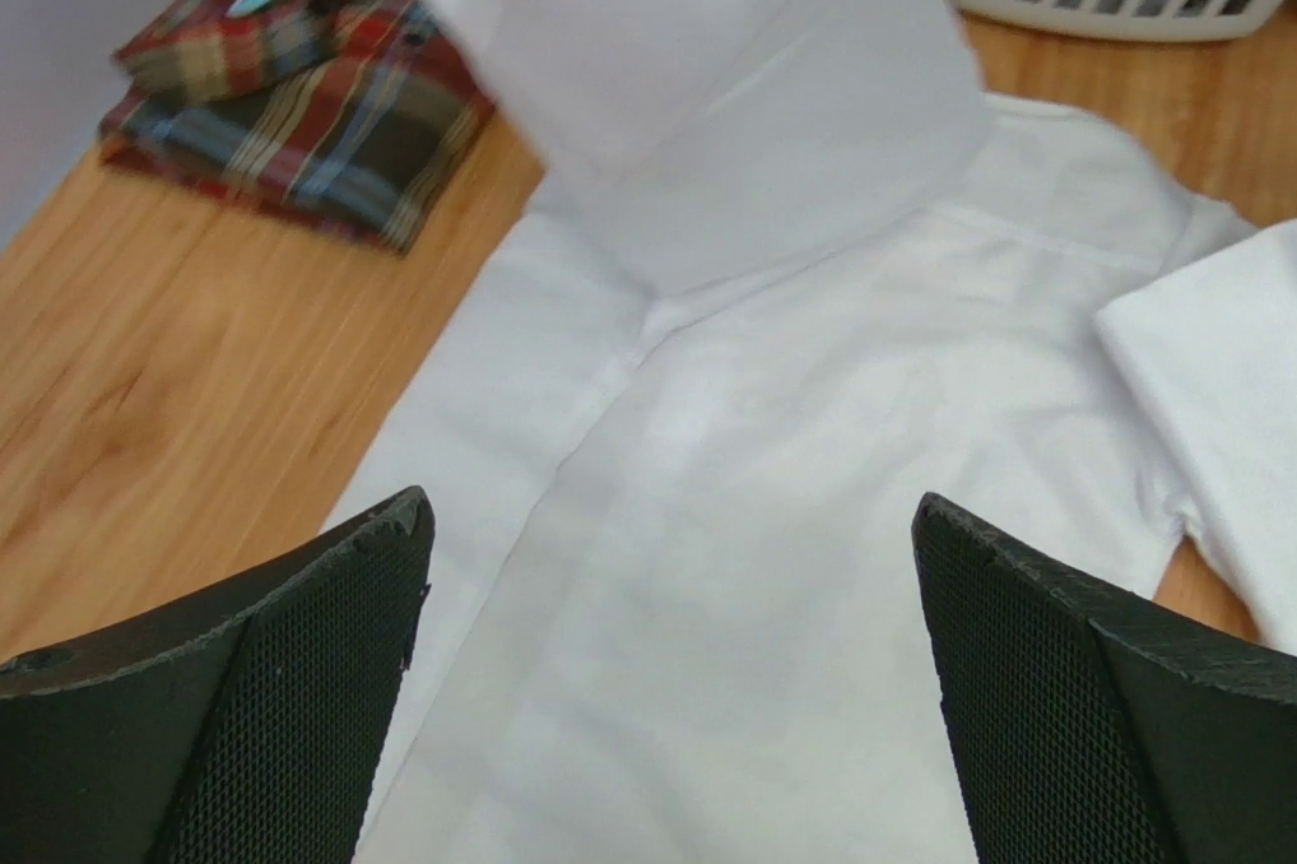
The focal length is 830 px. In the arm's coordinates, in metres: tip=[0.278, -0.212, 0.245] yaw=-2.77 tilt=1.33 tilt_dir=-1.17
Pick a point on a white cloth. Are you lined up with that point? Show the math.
White cloth: at (1293, 349)
Going straight down, the gripper lands at: (742, 692)
Gap right in the image ≈ 0.262 m
Gap up in the image ≈ 0.150 m
Image right, in the arm's axes = (cos(yaw), sin(yaw)) = (cos(-2.77), sin(-2.77)) = (-0.932, -0.363)
Image up, in the arm's axes = (-sin(yaw), cos(yaw)) = (0.363, -0.932)
Move = gap right × image right + gap up × image up = 0.262 × (-0.932, -0.363) + 0.150 × (0.363, -0.932) = (-0.190, -0.235) m
New position = tip + move = (0.278, -0.212) + (-0.190, -0.235) = (0.088, -0.447) m
Distance to move = √((-0.190)² + (-0.235)²) = 0.302 m
Lined up (within 0.02 m)? 0.302 ≥ 0.02, so no
